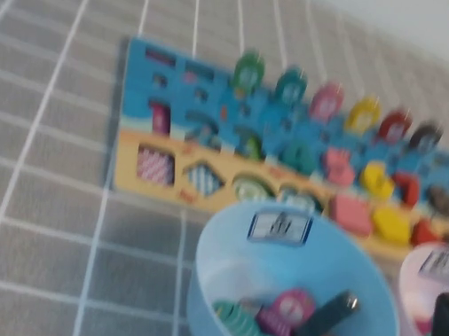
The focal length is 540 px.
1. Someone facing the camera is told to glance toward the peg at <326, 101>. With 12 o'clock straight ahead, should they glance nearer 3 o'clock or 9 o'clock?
9 o'clock.
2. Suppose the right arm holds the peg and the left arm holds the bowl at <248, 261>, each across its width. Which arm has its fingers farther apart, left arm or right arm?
Left arm.
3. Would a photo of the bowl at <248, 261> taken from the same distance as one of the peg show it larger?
Yes.
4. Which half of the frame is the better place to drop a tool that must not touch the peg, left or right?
Left.
